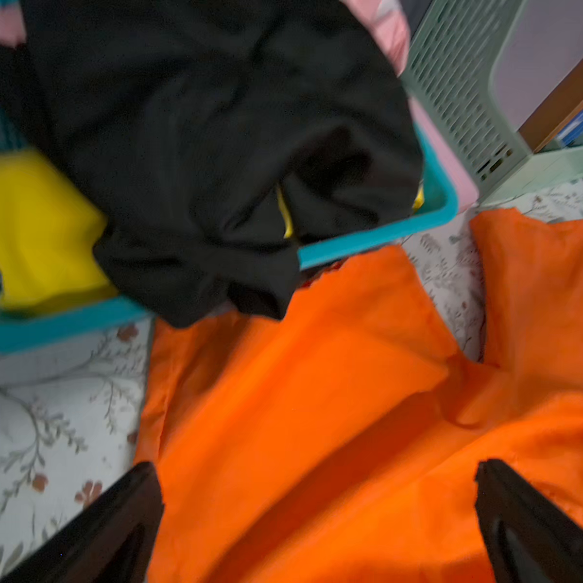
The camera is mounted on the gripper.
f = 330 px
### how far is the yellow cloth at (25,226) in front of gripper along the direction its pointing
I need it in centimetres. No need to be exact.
9

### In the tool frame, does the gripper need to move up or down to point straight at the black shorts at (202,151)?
up

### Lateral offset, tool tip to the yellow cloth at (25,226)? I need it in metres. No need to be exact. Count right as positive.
-0.14

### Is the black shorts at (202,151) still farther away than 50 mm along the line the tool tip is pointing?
yes

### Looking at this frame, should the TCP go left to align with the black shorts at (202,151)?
yes

